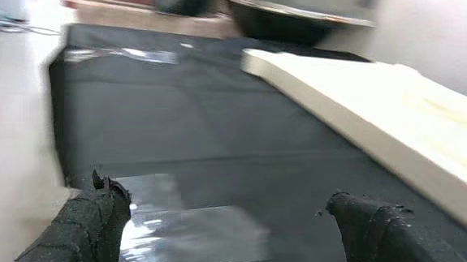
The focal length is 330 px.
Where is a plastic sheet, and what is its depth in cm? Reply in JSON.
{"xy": [74, 55], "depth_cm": 51.3}
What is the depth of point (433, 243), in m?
0.067
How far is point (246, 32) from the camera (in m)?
0.924
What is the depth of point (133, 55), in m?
0.567
